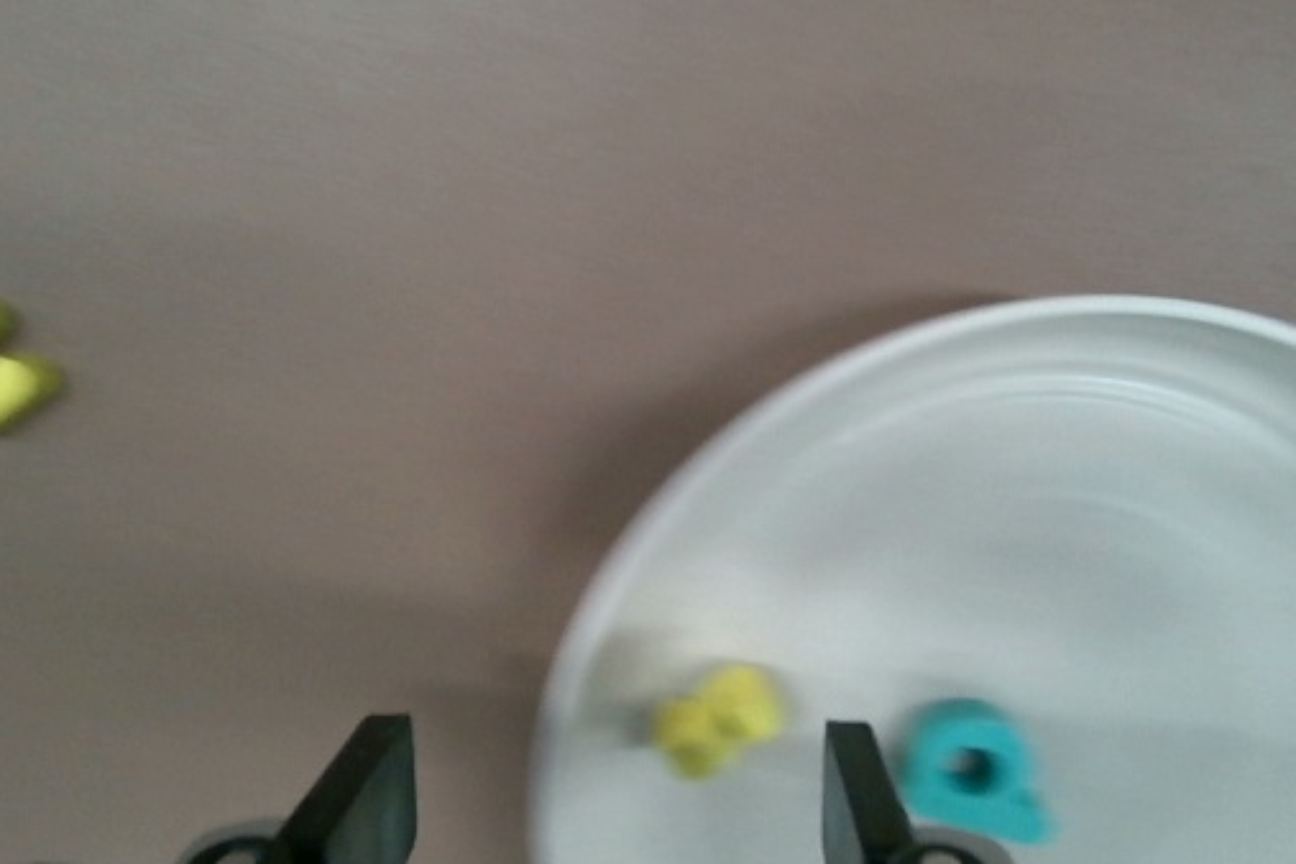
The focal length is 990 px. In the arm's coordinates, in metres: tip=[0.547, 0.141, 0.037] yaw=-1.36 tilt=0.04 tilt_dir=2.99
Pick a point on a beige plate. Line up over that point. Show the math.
Beige plate: at (1197, 456)
Spot straight below the gripper: (632, 697)
Gap right in the image ~ 0.109 m
Gap up in the image ~ 0.044 m
Image right, in the arm's axes = (cos(yaw), sin(yaw)) = (cos(-1.36), sin(-1.36)) = (0.209, -0.978)
Image up, in the arm's axes = (-sin(yaw), cos(yaw)) = (0.978, 0.209)
Move = gap right * image right + gap up * image up = 0.109 * (0.209, -0.978) + 0.044 * (0.978, 0.209) = (0.066, -0.097) m
Target = tip + move = (0.547, 0.141) + (0.066, -0.097) = (0.613, 0.044) m
Distance to move = sqrt(0.066**2 + (-0.097)**2) = 0.117 m
Lined up already (within 0.02 m)? 0.117 >= 0.02, so no
